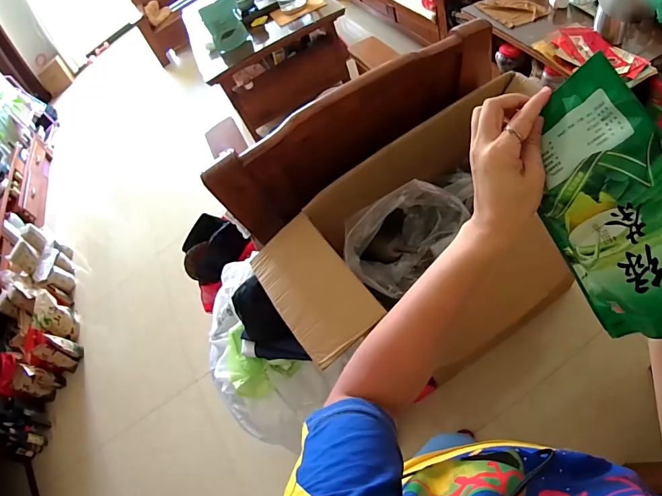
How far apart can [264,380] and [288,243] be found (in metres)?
0.41

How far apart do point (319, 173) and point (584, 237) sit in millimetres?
699

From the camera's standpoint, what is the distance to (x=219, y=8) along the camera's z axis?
187.3 centimetres

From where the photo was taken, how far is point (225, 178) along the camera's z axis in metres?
0.83

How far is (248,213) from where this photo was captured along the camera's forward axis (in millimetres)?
924

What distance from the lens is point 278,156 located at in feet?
2.82

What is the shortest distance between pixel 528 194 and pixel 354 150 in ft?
2.25

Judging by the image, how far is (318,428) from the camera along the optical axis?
1.109 ft

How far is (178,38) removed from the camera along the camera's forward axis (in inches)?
145.86

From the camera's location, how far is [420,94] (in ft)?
3.07

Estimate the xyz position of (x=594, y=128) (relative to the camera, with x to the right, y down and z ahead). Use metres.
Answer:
(0.221, -0.106, 0.291)

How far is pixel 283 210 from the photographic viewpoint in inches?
38.50

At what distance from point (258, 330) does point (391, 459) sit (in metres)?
0.78

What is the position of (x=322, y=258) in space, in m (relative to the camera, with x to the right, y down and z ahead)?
(-0.016, 0.020, 0.783)

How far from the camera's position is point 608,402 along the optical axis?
1.14 m

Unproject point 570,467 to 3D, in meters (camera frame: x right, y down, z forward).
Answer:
(0.227, 0.229, 0.322)
